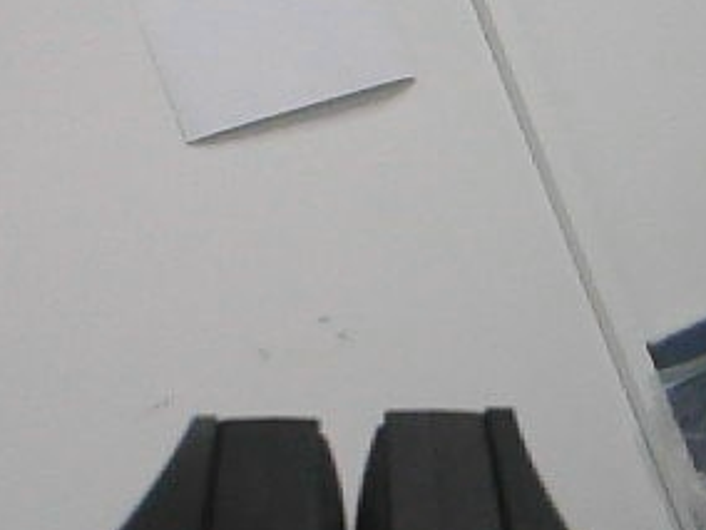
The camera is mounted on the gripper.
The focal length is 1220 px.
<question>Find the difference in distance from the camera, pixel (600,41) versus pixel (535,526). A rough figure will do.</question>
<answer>39 in</answer>
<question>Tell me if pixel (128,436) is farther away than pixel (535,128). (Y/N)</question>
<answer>N</answer>
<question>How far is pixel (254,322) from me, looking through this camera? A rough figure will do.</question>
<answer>35 in</answer>
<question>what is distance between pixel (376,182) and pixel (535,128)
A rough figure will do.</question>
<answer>6 in</answer>
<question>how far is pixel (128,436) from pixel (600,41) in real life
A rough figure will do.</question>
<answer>22 in</answer>
